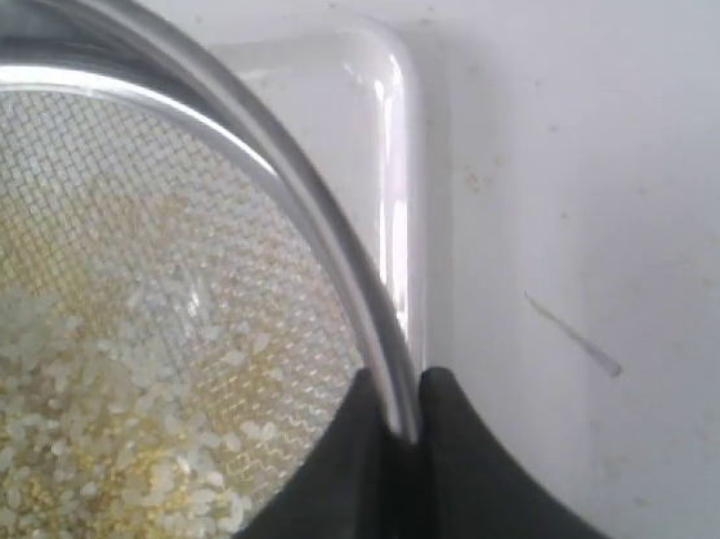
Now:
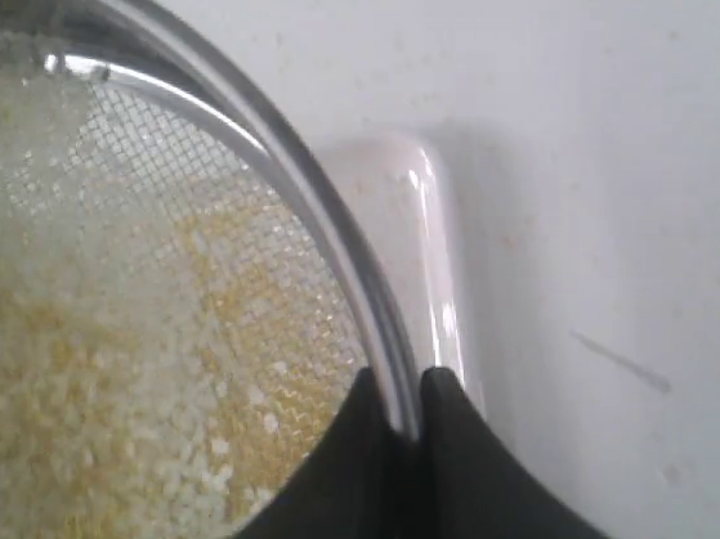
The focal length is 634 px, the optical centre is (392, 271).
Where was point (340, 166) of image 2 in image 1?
[295, 60]
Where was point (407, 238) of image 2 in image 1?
[361, 160]
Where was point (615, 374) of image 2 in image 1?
[565, 349]
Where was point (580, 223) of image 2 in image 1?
[559, 171]
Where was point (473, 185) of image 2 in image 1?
[445, 108]
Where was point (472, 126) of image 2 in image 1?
[455, 34]
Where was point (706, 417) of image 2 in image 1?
[654, 409]
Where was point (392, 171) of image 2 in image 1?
[354, 76]
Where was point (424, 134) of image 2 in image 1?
[398, 35]
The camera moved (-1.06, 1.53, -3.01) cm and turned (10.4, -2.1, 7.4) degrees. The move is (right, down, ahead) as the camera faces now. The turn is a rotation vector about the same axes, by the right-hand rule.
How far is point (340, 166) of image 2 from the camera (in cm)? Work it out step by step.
In image 1: (295, 60)
Lens distortion: small
With the camera's turn undone = (295, 60) rotated by (-10.4, 2.1, -7.4) degrees = (304, 194)
Shift in x = 304 - 340 = -36 px
Pixels from centre = 304 - 392 = -88 px
Depth = (focal length · move right - pixels from centre · move ahead) / shift = (634 · (-1.06) - (-88) · (-3.01)) / (-36) = (-672.04 - 264.88) / (-36) = -936.92 / (-36) = 26.0 cm
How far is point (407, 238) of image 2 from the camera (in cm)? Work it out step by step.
In image 1: (361, 160)
Lens distortion: small
With the camera's turn undone = (361, 160) rotated by (-10.4, 2.1, -7.4) degrees = (378, 279)
Shift in y = 279 - 238 = 41 px
Pixels from centre = 279 - 271 = 8 px
Depth = (focal length · move down - pixels from centre · move ahead) / shift = (634 · 1.53 - 8 · (-3.01)) / 41 = (970.02 - (-24.08)) / 41 = 994.1 / 41 = 24.2 cm
